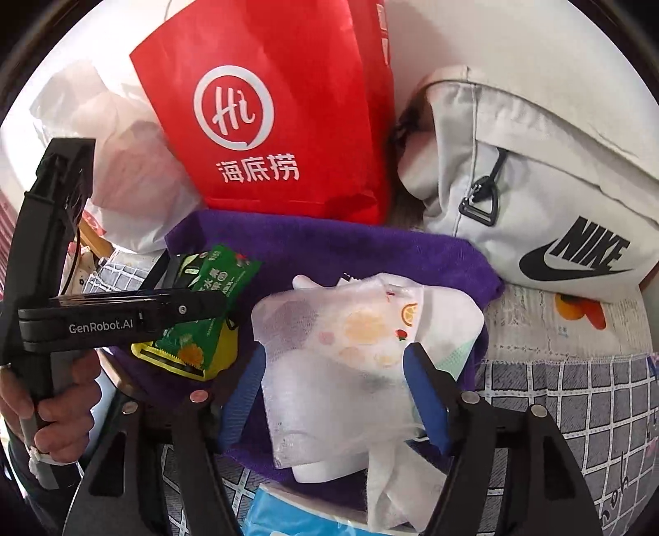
Next, the distance between the surface at 217,230 and the surface at 399,156. Report lengths in centimeters. About 22.5 cm, straight-line.
Would the surface at 420,335 be more than 30 cm from the camera in this shot? Return a boolean. false
How far does the surface at 311,181 lie from the point of view of this shot, in centimeters? It's about 21.2 cm away.
Please report the distance between the lens and the surface at 217,230. Report lengths in centimeters. Close to 28.5 cm.
Of the surface at 216,162 and the surface at 452,353, which has the smaller depth? Pretty sure it's the surface at 452,353.
the surface at 399,156 further from lens than the surface at 460,412
Return a boolean. true
